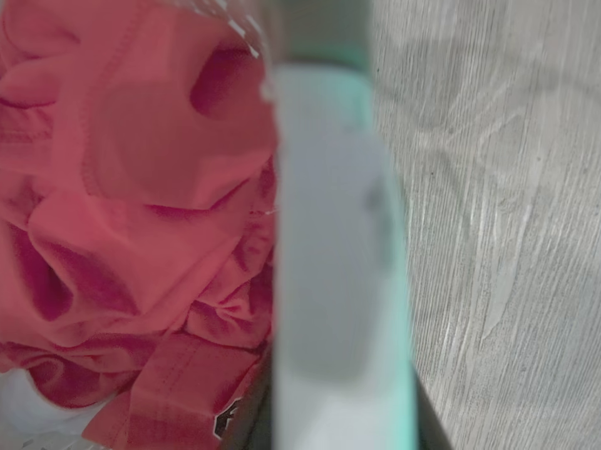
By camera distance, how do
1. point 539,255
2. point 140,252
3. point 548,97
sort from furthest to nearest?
point 539,255, point 548,97, point 140,252

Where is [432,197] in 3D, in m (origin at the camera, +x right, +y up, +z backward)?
(0.090, 0.019, -0.205)

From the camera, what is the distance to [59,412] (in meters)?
0.192

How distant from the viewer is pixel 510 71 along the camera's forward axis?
17.3 centimetres

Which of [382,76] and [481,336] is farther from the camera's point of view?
[481,336]

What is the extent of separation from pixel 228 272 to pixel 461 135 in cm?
16.6

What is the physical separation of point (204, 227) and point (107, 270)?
0.187ft

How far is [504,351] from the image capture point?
0.725 feet

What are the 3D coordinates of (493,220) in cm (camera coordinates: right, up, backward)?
(13.1, 0.3, -19.8)

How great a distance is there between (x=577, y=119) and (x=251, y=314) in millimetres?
228

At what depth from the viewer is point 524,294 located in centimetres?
20.6

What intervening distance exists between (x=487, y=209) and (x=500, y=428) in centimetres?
19.3

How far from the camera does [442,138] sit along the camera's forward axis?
194 mm

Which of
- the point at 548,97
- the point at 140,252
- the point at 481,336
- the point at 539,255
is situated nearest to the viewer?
the point at 140,252

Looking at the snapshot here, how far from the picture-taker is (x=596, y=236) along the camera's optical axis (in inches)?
7.22

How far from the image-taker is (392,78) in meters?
0.192

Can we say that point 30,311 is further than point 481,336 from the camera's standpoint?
No

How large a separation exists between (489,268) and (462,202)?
0.174 ft

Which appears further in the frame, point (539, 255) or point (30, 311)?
point (539, 255)

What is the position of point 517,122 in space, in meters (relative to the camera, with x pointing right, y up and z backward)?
(0.136, 0.065, -0.179)

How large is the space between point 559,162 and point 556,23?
83 millimetres

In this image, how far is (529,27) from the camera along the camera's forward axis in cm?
16.4

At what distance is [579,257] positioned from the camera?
0.623 ft
